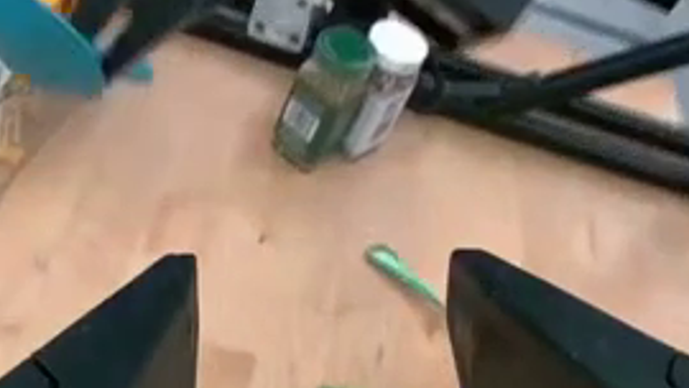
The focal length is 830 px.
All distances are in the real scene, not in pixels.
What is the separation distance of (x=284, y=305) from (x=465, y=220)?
181mm

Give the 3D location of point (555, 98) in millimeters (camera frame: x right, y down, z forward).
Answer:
(174, -82, 719)

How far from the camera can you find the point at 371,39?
59.5 cm

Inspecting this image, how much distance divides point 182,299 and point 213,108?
0.571 meters

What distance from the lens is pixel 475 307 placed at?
9.8cm

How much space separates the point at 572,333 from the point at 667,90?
85.9 centimetres

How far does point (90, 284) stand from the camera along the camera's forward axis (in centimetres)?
51.2

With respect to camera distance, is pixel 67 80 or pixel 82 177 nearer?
pixel 67 80

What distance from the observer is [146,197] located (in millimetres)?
570

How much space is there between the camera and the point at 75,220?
0.537 meters

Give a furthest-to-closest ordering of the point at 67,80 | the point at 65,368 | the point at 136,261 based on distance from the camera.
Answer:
the point at 136,261 > the point at 67,80 > the point at 65,368

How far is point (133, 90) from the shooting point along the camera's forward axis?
24.88 inches

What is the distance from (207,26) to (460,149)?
239mm

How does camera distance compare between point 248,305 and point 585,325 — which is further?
point 248,305

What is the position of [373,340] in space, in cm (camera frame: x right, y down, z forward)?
(1.7, 9.6, 56.2)

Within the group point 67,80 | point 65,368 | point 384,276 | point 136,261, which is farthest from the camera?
point 384,276

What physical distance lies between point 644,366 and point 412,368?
0.491m

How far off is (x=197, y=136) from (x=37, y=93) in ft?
0.410

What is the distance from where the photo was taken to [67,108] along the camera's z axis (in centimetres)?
59.2

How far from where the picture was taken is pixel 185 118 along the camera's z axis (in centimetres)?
63.3

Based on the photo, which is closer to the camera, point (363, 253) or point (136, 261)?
point (136, 261)

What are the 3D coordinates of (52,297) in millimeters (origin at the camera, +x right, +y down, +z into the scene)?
(-180, 64, 495)

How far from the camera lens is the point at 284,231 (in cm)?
59.5
